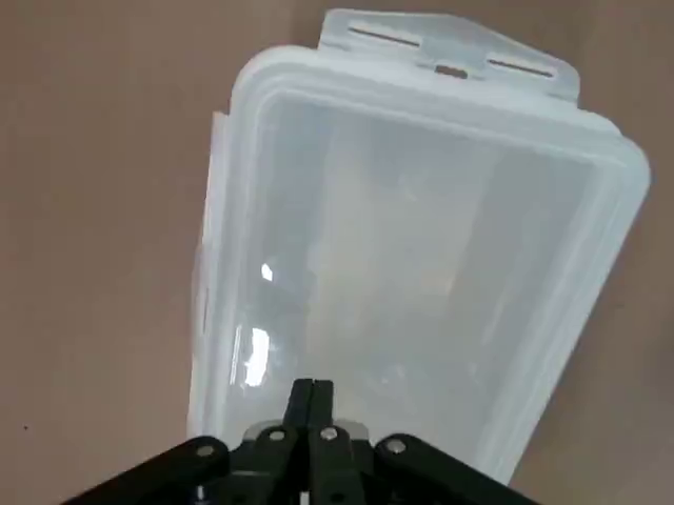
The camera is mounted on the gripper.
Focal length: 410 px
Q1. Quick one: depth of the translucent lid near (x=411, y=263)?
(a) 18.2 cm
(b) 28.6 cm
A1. (b)

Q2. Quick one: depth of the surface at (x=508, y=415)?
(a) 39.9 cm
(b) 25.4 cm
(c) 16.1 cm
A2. (b)

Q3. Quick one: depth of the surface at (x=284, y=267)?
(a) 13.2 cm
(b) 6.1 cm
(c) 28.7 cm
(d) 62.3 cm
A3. (c)

